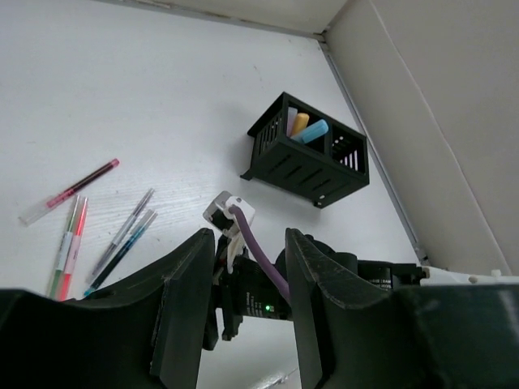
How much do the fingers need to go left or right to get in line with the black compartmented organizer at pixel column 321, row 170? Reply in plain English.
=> Approximately 4.2 in to the right.
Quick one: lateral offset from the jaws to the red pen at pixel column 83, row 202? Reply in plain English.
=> Approximately 9.1 in to the left.
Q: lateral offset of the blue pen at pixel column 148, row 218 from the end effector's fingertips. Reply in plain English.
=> About 6.2 in to the left, I think.
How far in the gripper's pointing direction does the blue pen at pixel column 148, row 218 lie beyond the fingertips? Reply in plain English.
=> I'd say 7.4 in.
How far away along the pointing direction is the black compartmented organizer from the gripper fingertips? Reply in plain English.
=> 11.2 in forward.
